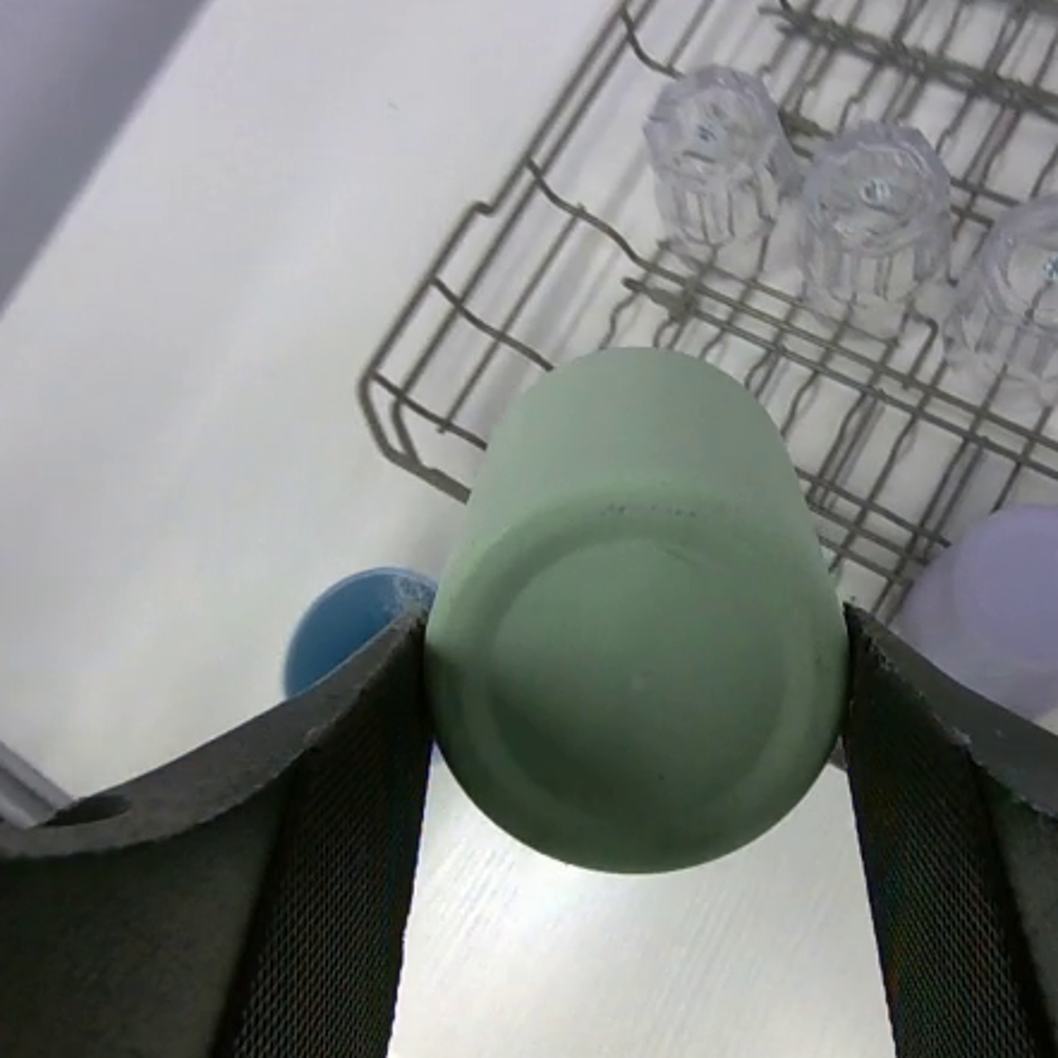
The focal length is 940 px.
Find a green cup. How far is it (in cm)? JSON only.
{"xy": [637, 609], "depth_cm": 12.8}
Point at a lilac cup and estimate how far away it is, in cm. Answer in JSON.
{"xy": [1011, 604], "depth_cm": 32.9}
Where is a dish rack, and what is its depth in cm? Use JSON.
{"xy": [403, 405], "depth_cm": 56.0}
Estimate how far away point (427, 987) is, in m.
0.476
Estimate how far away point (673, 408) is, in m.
0.147
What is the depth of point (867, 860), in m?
0.125
